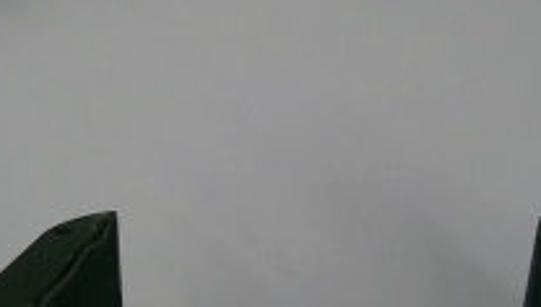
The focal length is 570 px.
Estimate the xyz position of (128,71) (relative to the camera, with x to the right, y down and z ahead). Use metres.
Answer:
(-0.063, -0.036, 0.253)

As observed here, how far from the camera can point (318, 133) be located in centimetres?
21.5

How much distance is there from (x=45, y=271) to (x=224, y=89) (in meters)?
0.167

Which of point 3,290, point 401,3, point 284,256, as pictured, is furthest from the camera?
point 401,3

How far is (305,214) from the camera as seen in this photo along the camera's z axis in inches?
7.56

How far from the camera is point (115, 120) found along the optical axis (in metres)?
0.234

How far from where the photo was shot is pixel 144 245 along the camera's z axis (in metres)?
0.193

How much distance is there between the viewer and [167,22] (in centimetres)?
27.3

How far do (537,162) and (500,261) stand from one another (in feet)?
0.139

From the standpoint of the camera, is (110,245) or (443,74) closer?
(110,245)

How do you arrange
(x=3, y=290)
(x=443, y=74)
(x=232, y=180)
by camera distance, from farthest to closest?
(x=443, y=74), (x=232, y=180), (x=3, y=290)

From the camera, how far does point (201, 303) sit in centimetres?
17.6

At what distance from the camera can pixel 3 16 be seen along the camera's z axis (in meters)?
0.294

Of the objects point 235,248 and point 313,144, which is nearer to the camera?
point 235,248

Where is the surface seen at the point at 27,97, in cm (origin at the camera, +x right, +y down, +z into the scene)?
(-10.7, -2.4, 25.1)

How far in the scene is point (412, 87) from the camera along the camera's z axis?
0.735 feet

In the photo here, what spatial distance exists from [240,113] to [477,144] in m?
0.090

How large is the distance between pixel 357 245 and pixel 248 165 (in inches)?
2.06

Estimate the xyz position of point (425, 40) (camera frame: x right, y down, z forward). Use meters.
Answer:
(0.064, -0.047, 0.241)

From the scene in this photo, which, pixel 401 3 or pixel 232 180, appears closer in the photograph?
pixel 232 180

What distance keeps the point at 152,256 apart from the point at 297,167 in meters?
0.060

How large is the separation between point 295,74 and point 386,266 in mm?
96

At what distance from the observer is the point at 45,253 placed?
0.082 metres
